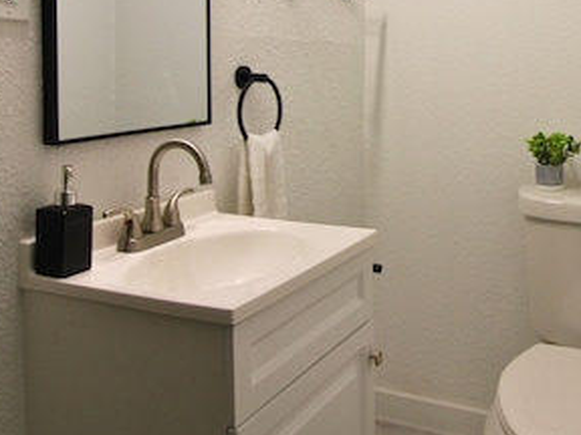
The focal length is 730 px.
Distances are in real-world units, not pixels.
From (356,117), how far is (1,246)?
135 centimetres

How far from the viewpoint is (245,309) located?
1055 millimetres

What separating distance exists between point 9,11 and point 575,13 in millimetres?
1545

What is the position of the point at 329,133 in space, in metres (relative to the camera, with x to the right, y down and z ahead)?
(0.12, -0.25, 2.15)

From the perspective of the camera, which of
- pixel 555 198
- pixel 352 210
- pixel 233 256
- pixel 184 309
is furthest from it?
pixel 352 210

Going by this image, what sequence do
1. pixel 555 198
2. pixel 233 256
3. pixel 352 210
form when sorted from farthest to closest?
pixel 352 210, pixel 555 198, pixel 233 256

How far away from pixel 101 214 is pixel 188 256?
0.59 ft

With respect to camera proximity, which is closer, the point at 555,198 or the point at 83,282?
the point at 83,282

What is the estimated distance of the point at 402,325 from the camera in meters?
2.40

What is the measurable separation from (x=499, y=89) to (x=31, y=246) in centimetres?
146

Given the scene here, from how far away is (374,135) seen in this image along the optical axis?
235 centimetres

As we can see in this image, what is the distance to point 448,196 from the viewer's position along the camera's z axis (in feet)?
7.42

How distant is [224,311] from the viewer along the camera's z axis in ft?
3.37

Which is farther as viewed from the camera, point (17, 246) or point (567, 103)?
point (567, 103)

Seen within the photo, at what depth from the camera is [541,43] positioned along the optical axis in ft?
6.74

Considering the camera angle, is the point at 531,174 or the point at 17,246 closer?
the point at 17,246

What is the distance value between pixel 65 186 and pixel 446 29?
1380 mm

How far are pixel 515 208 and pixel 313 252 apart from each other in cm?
104

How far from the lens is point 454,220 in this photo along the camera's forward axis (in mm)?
2265

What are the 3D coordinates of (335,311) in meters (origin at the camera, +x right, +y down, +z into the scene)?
(0.09, 0.17, 1.38)

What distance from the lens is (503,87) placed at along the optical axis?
2.12 m

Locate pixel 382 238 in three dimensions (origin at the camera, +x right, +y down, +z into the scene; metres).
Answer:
(0.30, 0.07, 2.40)

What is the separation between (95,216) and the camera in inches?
53.1
